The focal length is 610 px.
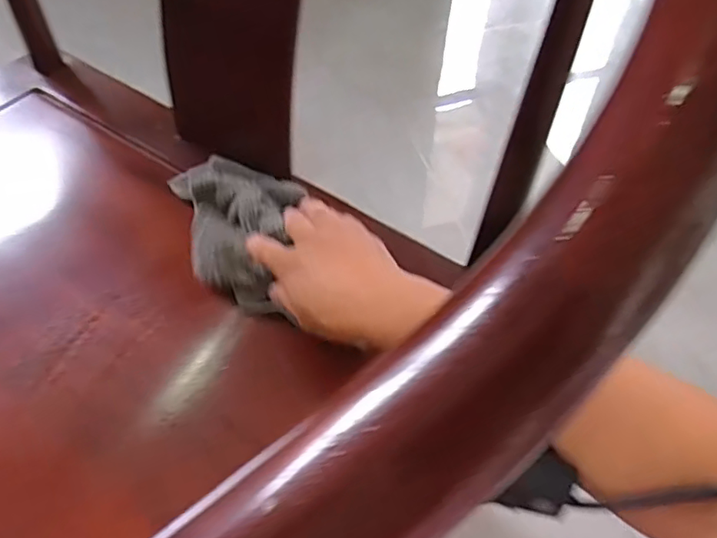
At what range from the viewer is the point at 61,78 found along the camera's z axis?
2.071 ft

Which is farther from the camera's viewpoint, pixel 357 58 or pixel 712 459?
pixel 357 58

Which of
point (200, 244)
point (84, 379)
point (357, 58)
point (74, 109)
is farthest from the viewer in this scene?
point (357, 58)

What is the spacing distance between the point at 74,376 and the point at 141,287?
0.083 meters

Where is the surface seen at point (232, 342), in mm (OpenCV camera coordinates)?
(-90, 53, 438)

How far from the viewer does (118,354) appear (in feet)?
1.428

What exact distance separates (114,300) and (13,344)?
7.4 cm

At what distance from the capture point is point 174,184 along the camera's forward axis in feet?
1.753

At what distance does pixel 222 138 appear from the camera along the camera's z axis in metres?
0.538

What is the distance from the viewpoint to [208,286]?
0.463 meters

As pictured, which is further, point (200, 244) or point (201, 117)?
point (201, 117)

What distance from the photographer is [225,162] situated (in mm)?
533

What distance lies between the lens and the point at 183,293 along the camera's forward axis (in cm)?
46.8

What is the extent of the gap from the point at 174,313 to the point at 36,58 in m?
0.364

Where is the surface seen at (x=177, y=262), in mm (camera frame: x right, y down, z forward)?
(-144, -5, 489)

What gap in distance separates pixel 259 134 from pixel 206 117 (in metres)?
0.064

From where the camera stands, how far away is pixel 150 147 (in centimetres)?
57.1

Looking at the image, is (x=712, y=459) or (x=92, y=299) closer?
(x=712, y=459)

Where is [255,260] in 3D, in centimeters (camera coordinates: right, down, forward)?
(-7.7, -0.6, 45.4)

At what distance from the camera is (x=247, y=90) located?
1.582 ft

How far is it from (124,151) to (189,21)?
0.152 m

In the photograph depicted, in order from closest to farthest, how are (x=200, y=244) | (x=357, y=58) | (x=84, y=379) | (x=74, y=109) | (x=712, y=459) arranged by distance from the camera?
(x=712, y=459)
(x=84, y=379)
(x=200, y=244)
(x=74, y=109)
(x=357, y=58)

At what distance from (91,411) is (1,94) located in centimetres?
39.4
